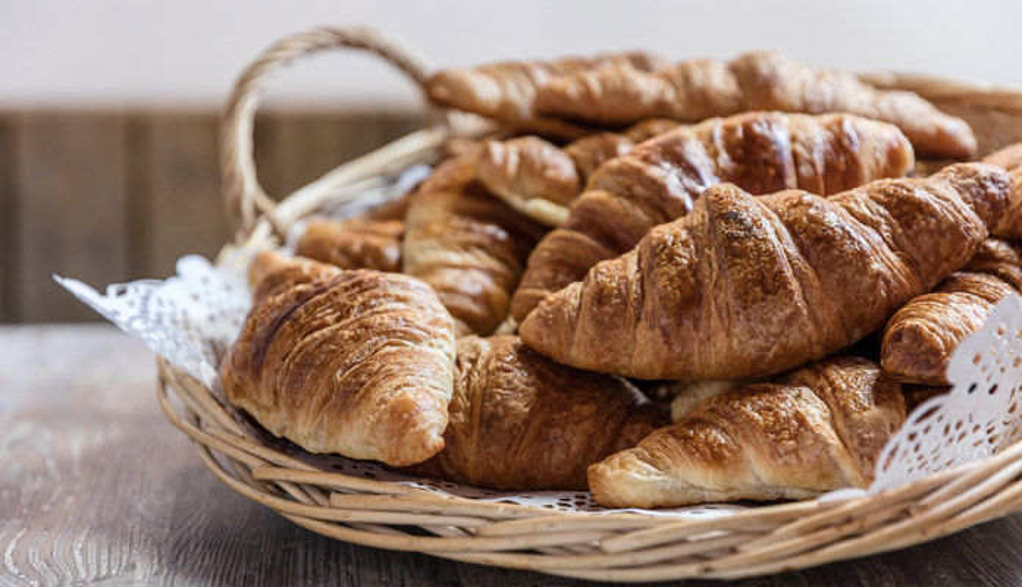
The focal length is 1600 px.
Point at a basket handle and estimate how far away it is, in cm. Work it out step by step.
Position in the image: (248, 100)
Opposite edges: (223, 203), (364, 27)
Size in the image = √((364 - 223)² + (203 - 27)²) = 226 px
Physical size ≈ 8.7 cm
Distance from the camera = focal length · physical size / size in the image = 1600 · 8.7 / 226 = 61.6 cm
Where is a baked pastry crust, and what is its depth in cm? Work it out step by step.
Position in the image: (770, 278)
Opposite edges: (532, 344), (1003, 207)
Size in the image = √((1003 - 532)² + (344 - 207)²) = 491 px
Physical size ≈ 14.3 cm
Distance from the camera = focal length · physical size / size in the image = 1600 · 14.3 / 491 = 46.6 cm
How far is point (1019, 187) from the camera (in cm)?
49.1
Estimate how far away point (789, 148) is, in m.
0.514
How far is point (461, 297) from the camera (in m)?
0.537
